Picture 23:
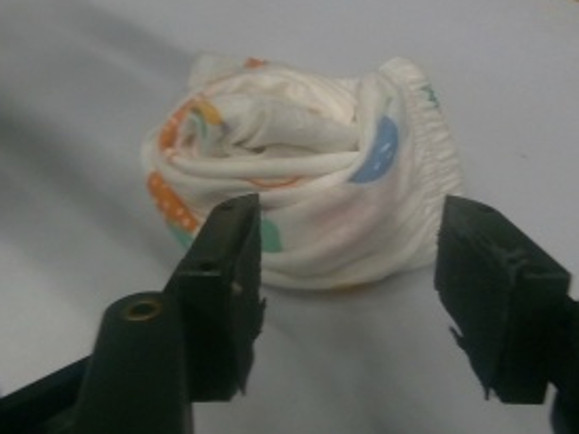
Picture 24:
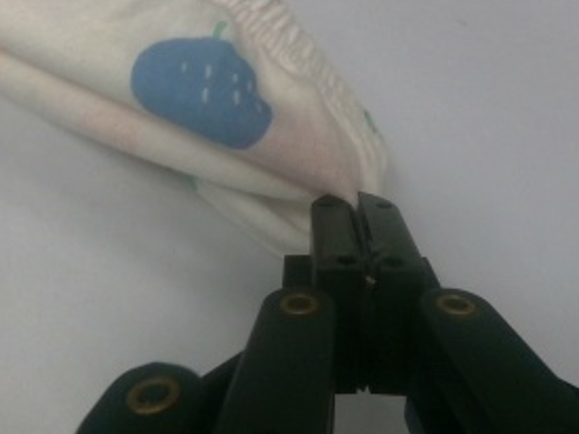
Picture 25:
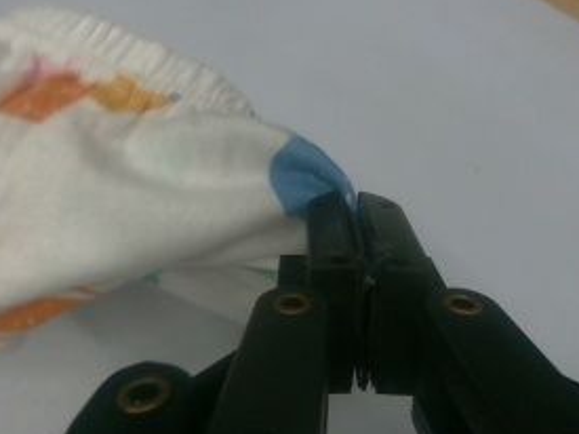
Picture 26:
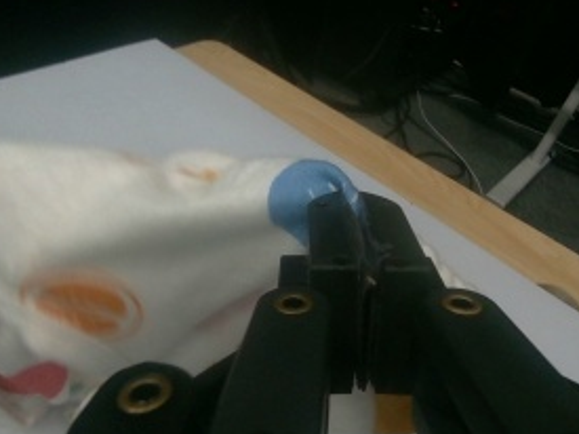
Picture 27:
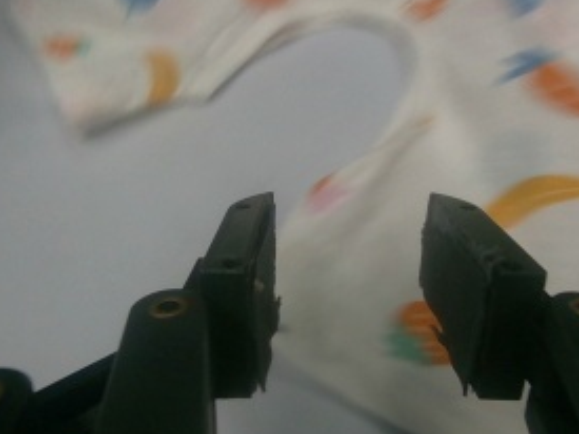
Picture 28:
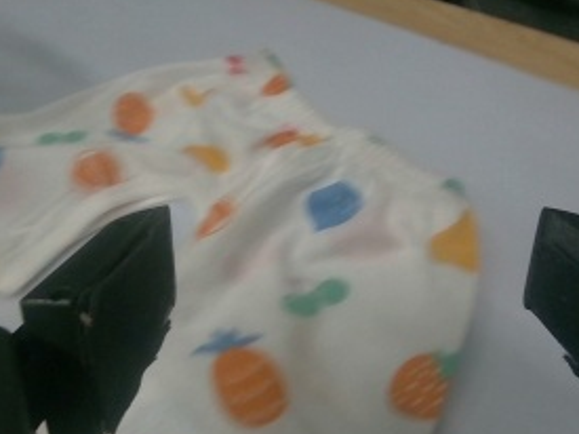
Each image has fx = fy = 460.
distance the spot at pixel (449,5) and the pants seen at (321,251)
0.315 m
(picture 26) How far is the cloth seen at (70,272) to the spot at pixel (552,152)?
1.944 m
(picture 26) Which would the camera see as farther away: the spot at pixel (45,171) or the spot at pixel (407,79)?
The spot at pixel (407,79)
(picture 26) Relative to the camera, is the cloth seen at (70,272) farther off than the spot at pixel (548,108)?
No
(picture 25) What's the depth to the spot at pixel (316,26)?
0.242 m
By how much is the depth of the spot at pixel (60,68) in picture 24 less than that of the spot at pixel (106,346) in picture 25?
0.039 m
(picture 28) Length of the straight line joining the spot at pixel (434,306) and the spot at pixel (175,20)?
0.320 m
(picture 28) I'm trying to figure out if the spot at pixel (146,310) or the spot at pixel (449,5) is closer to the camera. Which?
The spot at pixel (146,310)
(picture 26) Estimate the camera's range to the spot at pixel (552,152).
1.719 m
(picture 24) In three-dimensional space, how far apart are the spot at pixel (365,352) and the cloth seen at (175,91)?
0.067 m
